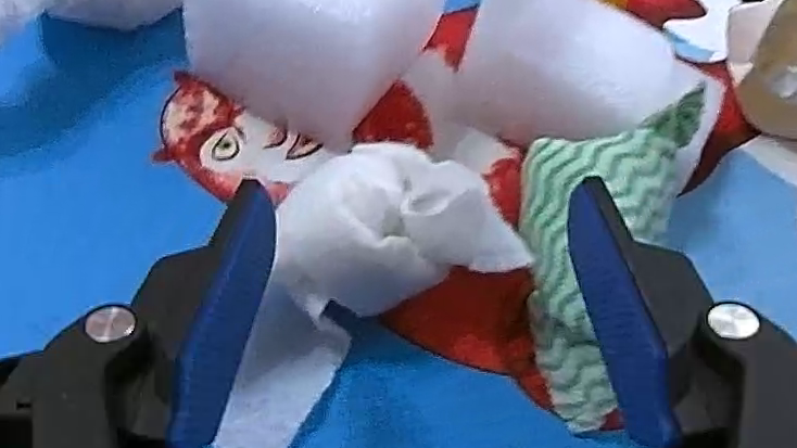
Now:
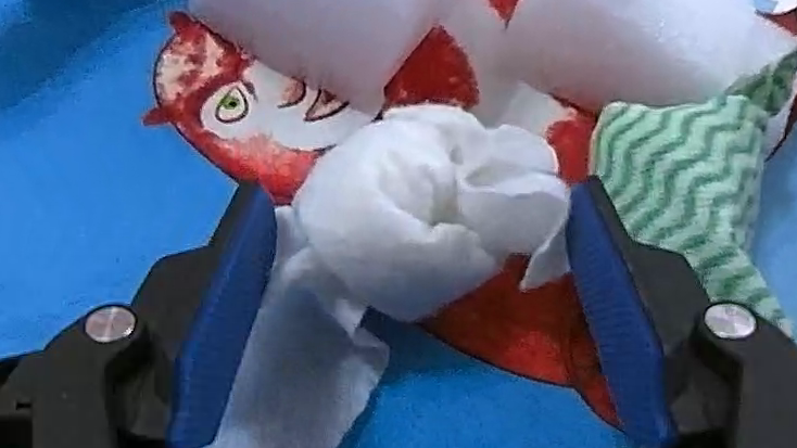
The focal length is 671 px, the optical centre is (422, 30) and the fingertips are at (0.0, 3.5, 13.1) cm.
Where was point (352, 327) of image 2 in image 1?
[316, 315]
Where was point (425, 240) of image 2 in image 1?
[376, 246]
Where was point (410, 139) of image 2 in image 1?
[370, 167]
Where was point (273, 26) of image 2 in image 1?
[258, 82]
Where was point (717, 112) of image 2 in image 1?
[624, 142]
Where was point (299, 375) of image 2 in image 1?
[276, 358]
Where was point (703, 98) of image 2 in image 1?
[615, 132]
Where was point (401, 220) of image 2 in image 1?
[358, 229]
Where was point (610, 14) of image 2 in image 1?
[539, 67]
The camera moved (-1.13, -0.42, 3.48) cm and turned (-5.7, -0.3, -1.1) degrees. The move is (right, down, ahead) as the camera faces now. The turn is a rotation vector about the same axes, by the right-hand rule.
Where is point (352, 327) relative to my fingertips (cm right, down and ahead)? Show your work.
In image 1: (316, 315)
Lens distortion: significant, but it mostly cancels in the depth
With the camera's turn undone = (316, 315) rotated by (5.7, 0.3, 1.1) degrees = (319, 237)
Parallax in y = 237 - 327 = -90 px
Pixels from centre = 237 - 30 = 207 px
Depth = (focal length × move down - pixels from centre × move ahead) / parallax = (671 × (-0.42) - 207 × 3.48) / (-90) = (-281.82 - 720.36) / (-90) = -1002.18 / (-90) = 11.1 cm
Right of the camera ≈ -1.2 cm
Down from the camera ≈ 5.3 cm
From the fingertips = (right, down, depth) - fingertips = (-1.2, 5.3, 11.1) - (0.0, 3.5, 13.1) = (-1.2, 1.8, -2.0) cm
Is that point where the fingertips would close? maybe
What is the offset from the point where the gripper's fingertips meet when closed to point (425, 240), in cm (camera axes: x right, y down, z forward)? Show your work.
In image 1: (376, 246)
Lens distortion: small
With the camera's turn undone = (376, 246) rotated by (5.7, 0.3, 1.1) degrees = (377, 173)
Parallax in y = 173 - 240 = -67 px
Pixels from centre = 173 - 30 = 143 px
Depth = (focal length × move down - pixels from centre × move ahead) / parallax = (671 × (-0.42) - 143 × 3.48) / (-67) = (-281.82 - 497.64) / (-67) = -779.46 / (-67) = 11.6 cm
Right of the camera ≈ 0.1 cm
Down from the camera ≈ 3.8 cm
From the fingertips = (right, down, depth) - fingertips = (0.1, 3.8, 11.6) - (0.0, 3.5, 13.1) = (0.1, 0.3, -1.5) cm
Is that point where the fingertips would close? yes
